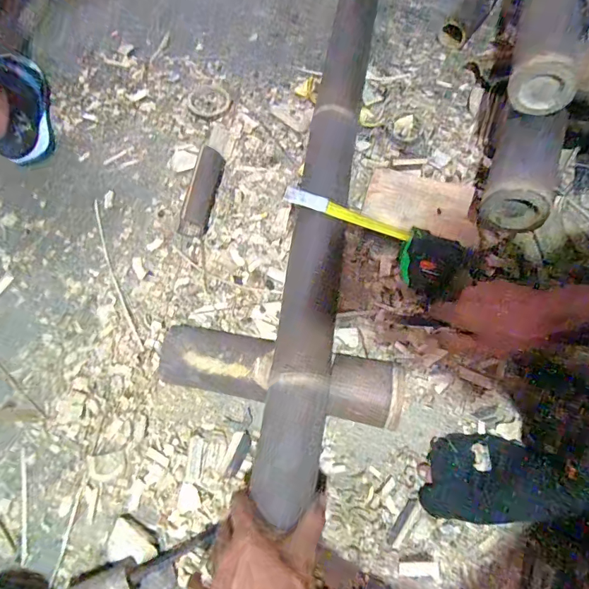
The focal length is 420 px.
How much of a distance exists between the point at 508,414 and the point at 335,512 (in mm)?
254

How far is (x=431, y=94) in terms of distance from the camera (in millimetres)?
733

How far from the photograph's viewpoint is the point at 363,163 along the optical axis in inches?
27.18

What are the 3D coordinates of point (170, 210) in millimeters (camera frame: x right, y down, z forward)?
(-198, -135, 670)

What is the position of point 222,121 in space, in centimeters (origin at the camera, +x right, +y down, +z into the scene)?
(-12.3, -29.8, 72.1)

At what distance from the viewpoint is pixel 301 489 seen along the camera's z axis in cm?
42.8

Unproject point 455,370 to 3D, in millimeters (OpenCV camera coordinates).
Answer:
(217, 102, 565)

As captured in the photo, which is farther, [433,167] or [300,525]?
[433,167]

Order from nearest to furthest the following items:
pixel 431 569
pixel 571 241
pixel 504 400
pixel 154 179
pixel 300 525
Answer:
pixel 300 525, pixel 431 569, pixel 504 400, pixel 571 241, pixel 154 179

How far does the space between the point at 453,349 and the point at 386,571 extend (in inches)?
11.14

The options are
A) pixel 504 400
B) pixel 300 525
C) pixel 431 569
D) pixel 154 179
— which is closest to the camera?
pixel 300 525

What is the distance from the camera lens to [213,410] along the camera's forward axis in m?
0.553

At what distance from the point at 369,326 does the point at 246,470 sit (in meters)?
0.247

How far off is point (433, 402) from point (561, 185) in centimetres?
40.8

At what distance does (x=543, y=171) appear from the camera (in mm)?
659

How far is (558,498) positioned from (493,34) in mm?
779

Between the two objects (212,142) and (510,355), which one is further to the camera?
(212,142)

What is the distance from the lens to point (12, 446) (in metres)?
0.538

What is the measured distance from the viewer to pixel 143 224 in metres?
0.658

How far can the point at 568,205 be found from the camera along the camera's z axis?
650 mm

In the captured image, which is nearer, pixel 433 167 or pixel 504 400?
pixel 504 400

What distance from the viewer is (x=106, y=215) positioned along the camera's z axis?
66.5 centimetres

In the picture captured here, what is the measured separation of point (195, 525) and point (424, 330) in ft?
1.258
